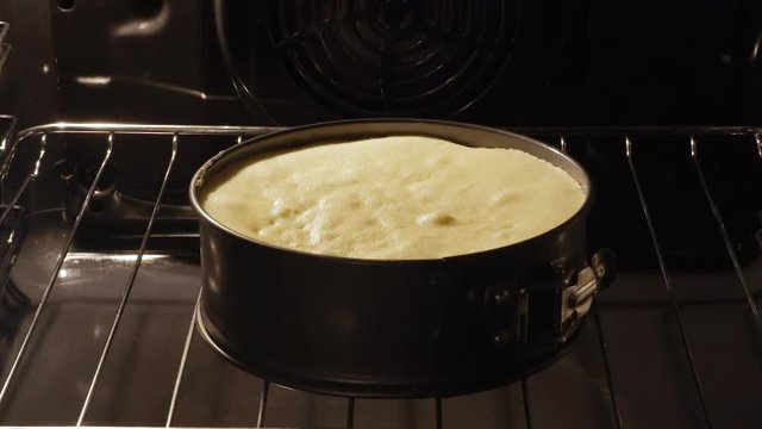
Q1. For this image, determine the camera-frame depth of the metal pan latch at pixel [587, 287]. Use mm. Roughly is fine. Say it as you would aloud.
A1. Eight hundred fifty-one millimetres

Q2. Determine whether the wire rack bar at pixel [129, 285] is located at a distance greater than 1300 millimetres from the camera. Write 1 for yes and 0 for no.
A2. 0

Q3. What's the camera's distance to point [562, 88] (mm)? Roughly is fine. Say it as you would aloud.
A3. One thousand fifty-four millimetres

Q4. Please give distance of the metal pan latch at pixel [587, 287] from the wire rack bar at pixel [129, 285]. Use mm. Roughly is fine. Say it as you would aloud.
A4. Two hundred sixty-nine millimetres

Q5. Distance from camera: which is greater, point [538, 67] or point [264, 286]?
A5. Point [538, 67]

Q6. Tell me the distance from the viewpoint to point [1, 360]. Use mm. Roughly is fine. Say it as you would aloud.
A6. Nine hundred sixty-five millimetres

